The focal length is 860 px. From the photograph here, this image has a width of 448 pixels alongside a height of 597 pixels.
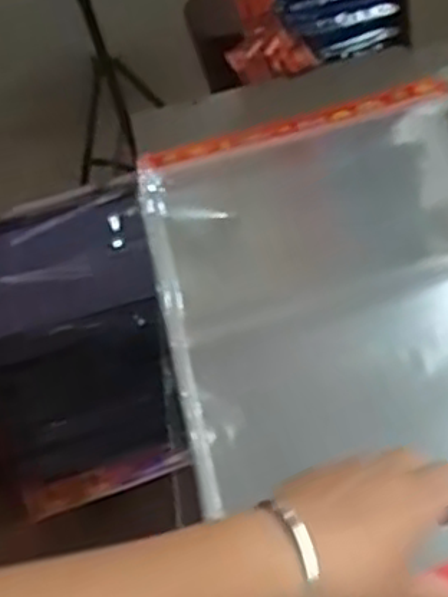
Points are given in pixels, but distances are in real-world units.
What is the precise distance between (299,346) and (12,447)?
0.75 meters

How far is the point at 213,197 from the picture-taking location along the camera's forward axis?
786mm

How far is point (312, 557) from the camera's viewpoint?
1.296ft

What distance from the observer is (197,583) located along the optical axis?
37.4cm

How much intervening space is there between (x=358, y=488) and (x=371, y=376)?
207 millimetres

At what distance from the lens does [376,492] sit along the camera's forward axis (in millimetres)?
428

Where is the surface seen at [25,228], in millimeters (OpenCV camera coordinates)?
(-311, -113, 1406)

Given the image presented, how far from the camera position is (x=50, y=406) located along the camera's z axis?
127.7 centimetres

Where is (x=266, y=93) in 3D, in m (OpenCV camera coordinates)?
(0.045, -0.218, 0.903)

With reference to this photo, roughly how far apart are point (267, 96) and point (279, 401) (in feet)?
1.30

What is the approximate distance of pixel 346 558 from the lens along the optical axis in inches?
15.88

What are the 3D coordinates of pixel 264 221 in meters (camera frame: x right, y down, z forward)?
(0.036, -0.068, 0.755)

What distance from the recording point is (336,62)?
901 millimetres

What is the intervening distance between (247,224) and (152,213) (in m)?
0.09

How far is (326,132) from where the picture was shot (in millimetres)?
814

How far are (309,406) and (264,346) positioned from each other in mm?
69

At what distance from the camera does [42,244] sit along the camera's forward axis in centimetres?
135.4
